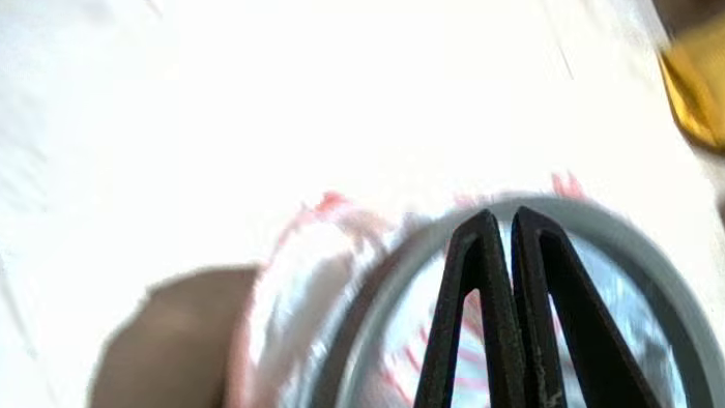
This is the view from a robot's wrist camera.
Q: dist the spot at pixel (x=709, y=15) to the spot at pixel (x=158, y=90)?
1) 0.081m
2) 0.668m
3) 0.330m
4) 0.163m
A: 2
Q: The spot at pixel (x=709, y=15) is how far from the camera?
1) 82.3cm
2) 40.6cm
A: 1
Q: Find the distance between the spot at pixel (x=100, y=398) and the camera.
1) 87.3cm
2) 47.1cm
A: 2
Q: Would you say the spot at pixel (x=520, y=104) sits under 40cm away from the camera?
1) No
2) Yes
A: 1
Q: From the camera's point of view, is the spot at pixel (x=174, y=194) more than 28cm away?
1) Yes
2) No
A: 1
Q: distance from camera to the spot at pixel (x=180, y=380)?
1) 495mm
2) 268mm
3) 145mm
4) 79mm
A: 1
